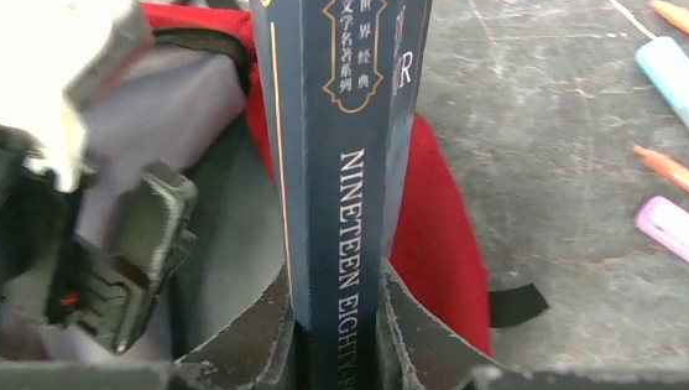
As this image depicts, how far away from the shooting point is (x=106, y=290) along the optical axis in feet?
0.758

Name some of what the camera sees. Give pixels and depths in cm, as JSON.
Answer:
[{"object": "dark-blue book", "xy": [349, 94], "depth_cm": 7.8}]

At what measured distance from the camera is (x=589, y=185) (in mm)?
343

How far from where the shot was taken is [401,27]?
0.256 feet

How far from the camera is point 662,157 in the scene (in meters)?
0.329

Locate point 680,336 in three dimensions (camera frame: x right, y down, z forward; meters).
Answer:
(0.195, 0.082, 0.306)

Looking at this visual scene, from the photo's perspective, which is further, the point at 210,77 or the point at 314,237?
the point at 210,77

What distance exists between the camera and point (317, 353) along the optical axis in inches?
4.08

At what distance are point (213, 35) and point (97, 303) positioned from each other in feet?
0.642

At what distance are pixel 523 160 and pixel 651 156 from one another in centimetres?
7.6

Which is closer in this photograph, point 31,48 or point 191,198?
point 31,48

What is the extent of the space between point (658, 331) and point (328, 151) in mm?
308

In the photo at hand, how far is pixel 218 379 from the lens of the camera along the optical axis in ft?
0.229

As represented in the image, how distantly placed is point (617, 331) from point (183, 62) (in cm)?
32.1

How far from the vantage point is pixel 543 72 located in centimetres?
37.1

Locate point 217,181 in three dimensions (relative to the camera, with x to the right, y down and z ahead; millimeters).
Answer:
(-93, -10, 391)

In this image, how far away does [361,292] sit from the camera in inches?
3.97

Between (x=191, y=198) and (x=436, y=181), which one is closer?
(x=191, y=198)
